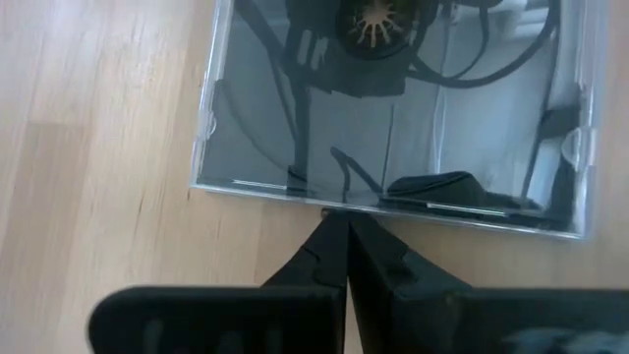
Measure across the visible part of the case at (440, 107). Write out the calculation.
True span ≈ 11.8 cm
Edges: (203, 88), (598, 120)
Span in the image = √((598 − 203)² + (120 − 88)²) = 396 px
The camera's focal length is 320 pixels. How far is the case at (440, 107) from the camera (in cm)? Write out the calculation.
Distance = focal length × true span ÷ span in the image = 320 × 11.8 ÷ 396 = 9.5 cm
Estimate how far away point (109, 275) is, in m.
0.123
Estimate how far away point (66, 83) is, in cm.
13.7
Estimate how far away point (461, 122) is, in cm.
9.0
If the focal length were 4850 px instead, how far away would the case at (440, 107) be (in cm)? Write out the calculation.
Distance = focal length × true span ÷ span in the image = 4850 × 11.8 ÷ 396 = 144.5 cm
